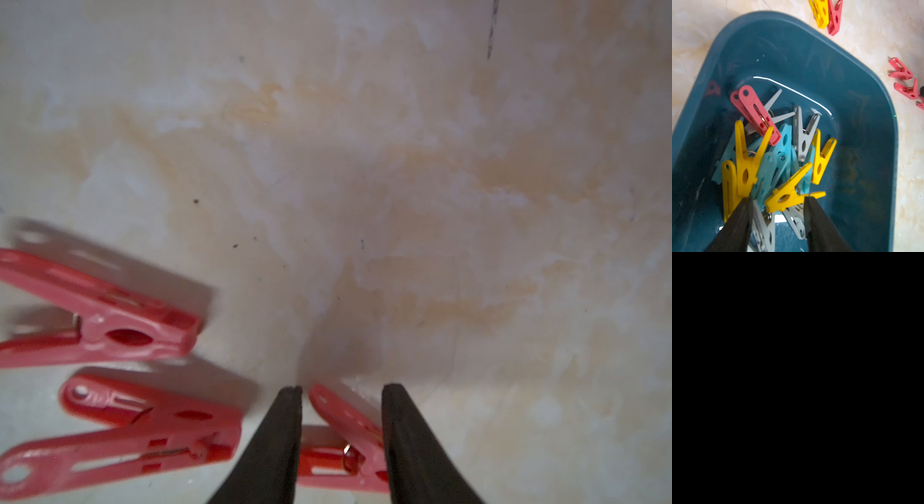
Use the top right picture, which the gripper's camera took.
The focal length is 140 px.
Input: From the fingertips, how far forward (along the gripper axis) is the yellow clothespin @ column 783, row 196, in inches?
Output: 0.8 in
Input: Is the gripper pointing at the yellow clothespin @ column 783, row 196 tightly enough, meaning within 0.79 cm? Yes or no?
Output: no
